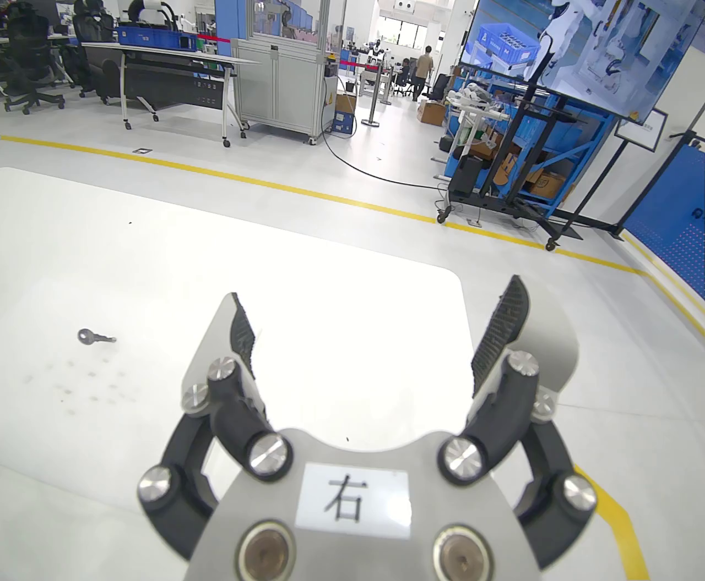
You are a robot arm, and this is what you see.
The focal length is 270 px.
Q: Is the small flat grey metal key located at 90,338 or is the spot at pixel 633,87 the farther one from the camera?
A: The spot at pixel 633,87.
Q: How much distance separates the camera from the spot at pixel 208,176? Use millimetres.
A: That's 2059 mm.
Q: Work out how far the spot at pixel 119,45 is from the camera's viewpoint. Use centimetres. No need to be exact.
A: Maybe 196 cm.
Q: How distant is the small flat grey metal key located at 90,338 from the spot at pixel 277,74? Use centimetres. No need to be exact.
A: Roughly 318 cm in a straight line.
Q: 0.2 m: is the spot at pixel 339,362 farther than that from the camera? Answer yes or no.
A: Yes.
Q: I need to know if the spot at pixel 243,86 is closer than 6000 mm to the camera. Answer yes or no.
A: Yes.
